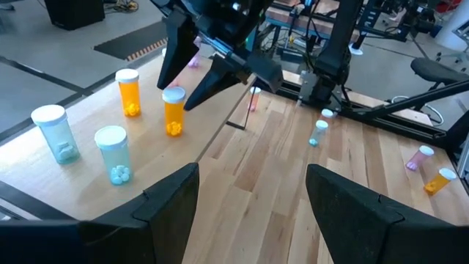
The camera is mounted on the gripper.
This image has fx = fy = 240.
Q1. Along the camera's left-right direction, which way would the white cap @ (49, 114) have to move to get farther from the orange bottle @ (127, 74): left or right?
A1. left

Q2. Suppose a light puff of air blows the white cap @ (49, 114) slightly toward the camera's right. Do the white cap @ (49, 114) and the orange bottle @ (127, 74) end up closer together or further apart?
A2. closer together

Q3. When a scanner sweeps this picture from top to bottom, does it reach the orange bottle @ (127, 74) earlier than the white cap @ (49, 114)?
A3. yes

